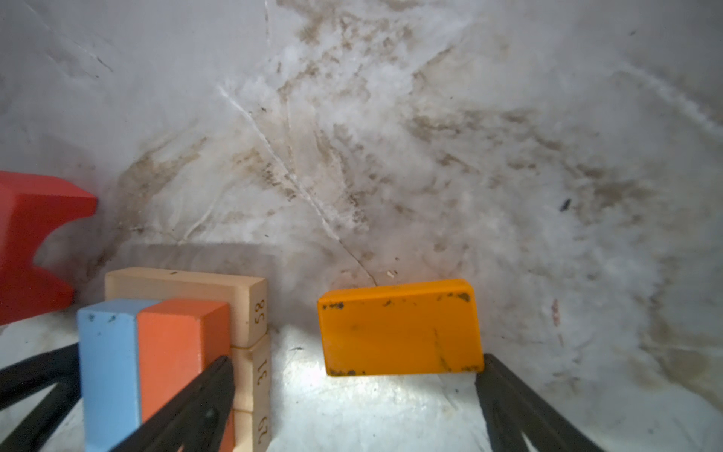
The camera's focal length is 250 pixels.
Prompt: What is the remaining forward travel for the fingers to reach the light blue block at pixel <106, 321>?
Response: Ignoring sideways offset, the light blue block at pixel <106, 321> is ahead of the fingertips along the tool axis by 0.5 in.

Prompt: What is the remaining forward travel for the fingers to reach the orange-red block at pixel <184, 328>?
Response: Ignoring sideways offset, the orange-red block at pixel <184, 328> is ahead of the fingertips along the tool axis by 0.2 in.

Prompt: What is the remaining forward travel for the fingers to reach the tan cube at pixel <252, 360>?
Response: Ignoring sideways offset, the tan cube at pixel <252, 360> is ahead of the fingertips along the tool axis by 0.4 in.

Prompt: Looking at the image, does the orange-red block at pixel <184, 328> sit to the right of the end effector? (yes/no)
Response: no

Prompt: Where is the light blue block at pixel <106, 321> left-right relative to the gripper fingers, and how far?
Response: Lining my fingers up with the light blue block at pixel <106, 321> takes a sideways move of 3.8 in to the left.

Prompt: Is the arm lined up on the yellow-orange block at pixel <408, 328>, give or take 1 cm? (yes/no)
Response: no

